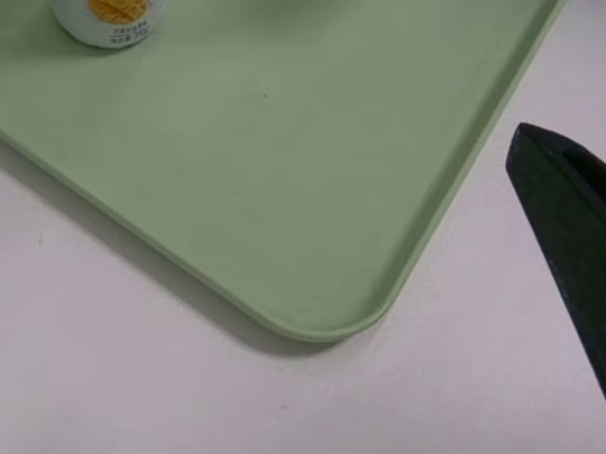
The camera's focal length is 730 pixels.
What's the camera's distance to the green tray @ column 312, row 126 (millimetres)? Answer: Roughly 308 mm from the viewpoint.
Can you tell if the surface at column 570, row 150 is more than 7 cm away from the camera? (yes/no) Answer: Yes
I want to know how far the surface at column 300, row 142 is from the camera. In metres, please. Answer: 0.304 m or so.
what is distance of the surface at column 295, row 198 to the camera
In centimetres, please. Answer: The camera is 29.2 cm from the surface at column 295, row 198.
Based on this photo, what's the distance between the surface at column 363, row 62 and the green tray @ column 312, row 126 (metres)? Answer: Around 0.044 m.
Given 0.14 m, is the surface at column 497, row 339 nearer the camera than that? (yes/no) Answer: No
